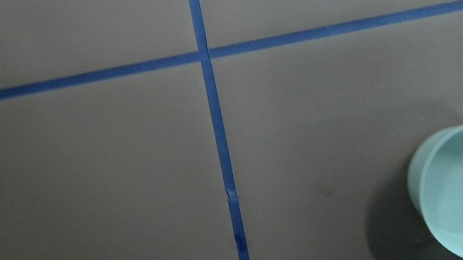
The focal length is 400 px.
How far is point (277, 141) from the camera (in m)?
0.365
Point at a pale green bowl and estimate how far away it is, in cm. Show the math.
Position in the image: (446, 165)
Edge pixels: (445, 129), (445, 246)
Apparent size = 246 - 129 = 117 px
Physical size ~ 10.1 cm
Distance = focal length * physical size / apparent size = 400 * 10.1 / 117 = 34.5 cm
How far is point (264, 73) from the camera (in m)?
0.365
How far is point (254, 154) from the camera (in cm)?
36.5
